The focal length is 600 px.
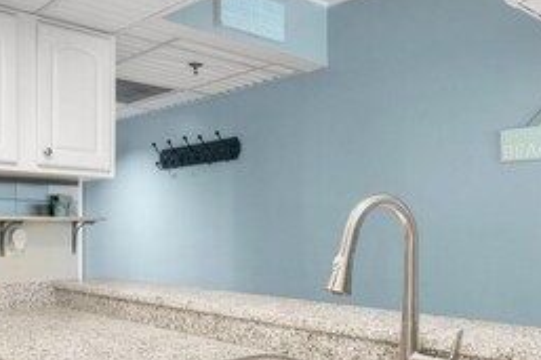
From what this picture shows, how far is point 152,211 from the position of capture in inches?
193

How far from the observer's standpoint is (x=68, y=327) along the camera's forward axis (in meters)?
2.02

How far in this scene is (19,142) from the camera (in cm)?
242

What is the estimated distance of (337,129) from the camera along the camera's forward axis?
3.58 metres

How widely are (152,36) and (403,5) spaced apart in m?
1.31

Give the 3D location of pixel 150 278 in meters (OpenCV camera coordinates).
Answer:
(-1.01, 0.83, 4.86)

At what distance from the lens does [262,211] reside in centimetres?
397

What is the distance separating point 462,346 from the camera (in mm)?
1291

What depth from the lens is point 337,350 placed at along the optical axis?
4.92ft

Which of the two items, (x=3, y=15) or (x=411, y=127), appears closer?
(x=3, y=15)

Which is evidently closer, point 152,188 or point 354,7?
point 354,7

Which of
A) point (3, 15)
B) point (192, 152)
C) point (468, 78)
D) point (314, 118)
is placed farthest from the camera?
point (192, 152)

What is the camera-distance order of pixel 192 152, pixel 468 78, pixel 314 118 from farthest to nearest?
pixel 192 152 → pixel 314 118 → pixel 468 78

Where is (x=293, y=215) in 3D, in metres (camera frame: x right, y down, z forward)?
(0.13, 0.23, 3.77)

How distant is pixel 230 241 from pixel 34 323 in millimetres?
2150

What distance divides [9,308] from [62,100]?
935mm

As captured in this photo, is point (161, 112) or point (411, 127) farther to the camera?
point (161, 112)

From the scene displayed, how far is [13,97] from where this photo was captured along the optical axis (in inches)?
95.1

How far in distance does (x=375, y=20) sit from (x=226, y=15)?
0.85m

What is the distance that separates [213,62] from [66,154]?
122 centimetres

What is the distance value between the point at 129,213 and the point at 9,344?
3512 millimetres

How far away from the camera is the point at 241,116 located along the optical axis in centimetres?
418

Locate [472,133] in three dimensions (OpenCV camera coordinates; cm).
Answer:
(95, -21, 302)
